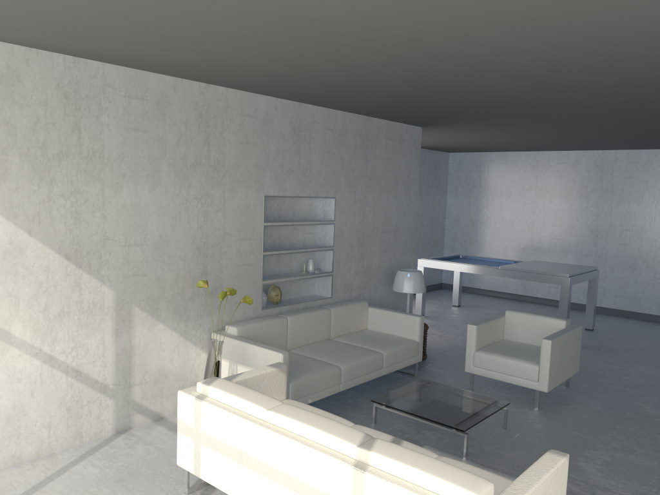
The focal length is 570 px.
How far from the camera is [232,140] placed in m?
4.52

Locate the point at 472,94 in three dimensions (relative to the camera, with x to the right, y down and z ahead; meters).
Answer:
(1.08, -1.16, 4.33)

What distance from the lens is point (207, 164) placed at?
14.3ft

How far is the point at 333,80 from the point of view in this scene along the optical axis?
4.00 meters

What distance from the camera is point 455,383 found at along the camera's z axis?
17.4 feet

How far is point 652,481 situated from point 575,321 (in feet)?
16.0

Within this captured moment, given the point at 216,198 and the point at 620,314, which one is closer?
the point at 216,198

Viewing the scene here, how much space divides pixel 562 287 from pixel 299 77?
446 centimetres

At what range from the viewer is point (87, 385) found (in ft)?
12.5

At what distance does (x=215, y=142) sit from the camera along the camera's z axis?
4396 millimetres

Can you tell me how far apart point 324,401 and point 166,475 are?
1.59 metres

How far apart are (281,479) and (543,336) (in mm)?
3393

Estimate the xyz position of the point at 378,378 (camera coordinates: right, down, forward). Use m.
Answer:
(0.46, 1.23, 5.37)

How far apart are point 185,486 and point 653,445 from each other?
3256mm

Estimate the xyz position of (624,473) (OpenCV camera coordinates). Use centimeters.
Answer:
(189, 145, 367)

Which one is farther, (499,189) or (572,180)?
(499,189)

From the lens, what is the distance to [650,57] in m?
3.03

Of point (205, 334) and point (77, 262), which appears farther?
point (205, 334)

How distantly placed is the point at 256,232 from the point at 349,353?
1279 millimetres

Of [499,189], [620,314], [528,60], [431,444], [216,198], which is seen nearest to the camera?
[528,60]

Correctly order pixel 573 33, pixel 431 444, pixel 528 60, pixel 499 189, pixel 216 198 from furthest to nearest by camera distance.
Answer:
pixel 499 189 > pixel 216 198 > pixel 431 444 > pixel 528 60 > pixel 573 33

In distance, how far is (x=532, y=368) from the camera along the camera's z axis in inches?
186

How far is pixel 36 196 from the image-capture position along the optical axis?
3.44m
